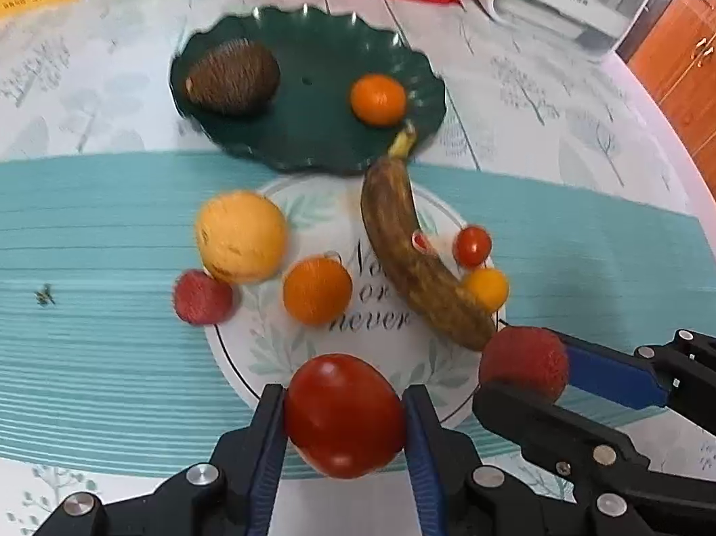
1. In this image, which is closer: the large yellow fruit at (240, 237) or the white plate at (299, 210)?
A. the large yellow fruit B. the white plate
A.
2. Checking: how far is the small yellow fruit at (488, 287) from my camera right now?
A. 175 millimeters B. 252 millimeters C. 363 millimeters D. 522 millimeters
B.
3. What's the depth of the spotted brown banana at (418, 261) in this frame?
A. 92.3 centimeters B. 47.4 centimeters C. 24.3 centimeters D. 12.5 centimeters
C.
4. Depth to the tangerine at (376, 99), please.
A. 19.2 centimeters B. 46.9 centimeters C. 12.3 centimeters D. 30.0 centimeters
D.
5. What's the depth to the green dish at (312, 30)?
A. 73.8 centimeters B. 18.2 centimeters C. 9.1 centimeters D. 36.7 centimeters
D.
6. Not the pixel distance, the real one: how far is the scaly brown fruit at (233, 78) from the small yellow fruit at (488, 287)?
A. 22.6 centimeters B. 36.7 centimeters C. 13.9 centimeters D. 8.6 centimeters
A.
